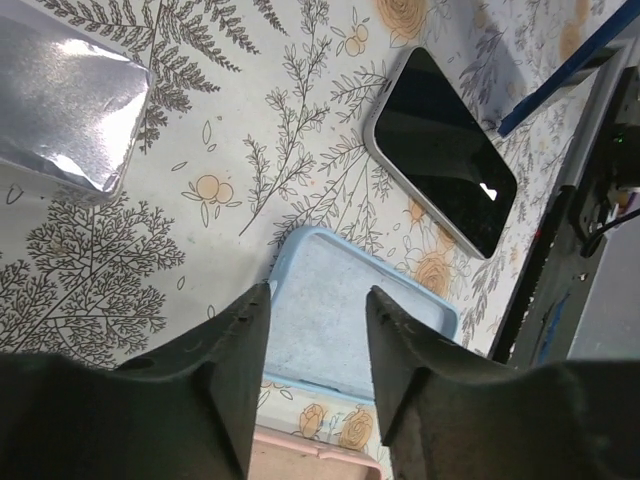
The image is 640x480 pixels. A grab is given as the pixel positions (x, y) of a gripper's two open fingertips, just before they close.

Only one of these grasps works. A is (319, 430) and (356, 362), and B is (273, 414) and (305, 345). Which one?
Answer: B

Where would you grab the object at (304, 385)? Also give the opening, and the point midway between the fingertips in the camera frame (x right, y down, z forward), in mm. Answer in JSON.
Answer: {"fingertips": [[286, 406], [308, 358]], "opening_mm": 26, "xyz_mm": [-12, 71, 199]}

